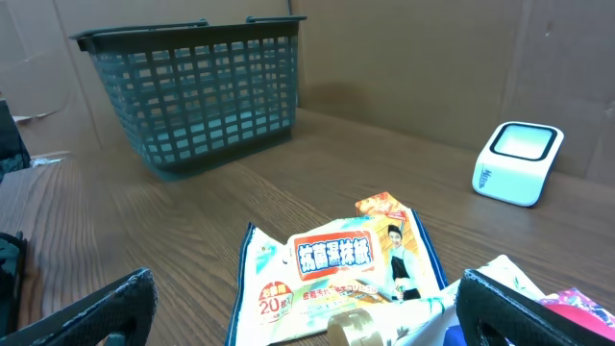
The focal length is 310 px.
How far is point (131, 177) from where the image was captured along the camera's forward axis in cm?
65.2

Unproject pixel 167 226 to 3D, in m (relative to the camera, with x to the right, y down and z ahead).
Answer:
(-0.208, 0.083, 0.472)

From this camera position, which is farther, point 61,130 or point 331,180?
point 61,130

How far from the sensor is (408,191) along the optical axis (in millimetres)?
508

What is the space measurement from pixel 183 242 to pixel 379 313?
299 mm

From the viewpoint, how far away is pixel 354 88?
878mm

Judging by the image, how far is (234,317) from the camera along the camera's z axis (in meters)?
0.297

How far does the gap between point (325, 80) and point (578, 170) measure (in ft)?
2.189

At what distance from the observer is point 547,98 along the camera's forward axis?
1.695 ft

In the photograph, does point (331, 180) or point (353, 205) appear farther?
point (331, 180)

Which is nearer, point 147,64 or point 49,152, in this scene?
point 147,64

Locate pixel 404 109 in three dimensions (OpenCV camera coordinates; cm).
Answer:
(24.2, -15.2, 75.9)

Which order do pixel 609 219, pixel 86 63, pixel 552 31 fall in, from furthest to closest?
pixel 86 63
pixel 552 31
pixel 609 219

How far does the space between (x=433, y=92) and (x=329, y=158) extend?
273 mm

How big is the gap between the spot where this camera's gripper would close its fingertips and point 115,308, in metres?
0.050

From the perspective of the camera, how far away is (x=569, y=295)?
237 millimetres

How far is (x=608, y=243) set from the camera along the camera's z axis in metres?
0.363

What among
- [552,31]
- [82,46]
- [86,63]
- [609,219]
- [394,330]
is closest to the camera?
[394,330]

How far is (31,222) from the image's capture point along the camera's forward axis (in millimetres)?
513

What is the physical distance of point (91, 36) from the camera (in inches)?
18.83

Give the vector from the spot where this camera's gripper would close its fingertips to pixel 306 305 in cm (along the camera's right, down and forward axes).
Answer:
(0.1, 9.1, 19.7)

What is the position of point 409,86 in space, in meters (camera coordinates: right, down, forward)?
(0.246, -0.198, 0.728)

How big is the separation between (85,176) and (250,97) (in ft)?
1.327

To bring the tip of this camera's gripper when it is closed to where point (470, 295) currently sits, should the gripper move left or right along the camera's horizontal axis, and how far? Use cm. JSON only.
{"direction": "right", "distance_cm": 4.7}

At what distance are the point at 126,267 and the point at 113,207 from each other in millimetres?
190

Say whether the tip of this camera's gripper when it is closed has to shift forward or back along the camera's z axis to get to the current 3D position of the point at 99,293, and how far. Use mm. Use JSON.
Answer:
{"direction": "back", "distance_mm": 20}

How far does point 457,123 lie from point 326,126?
0.346 m
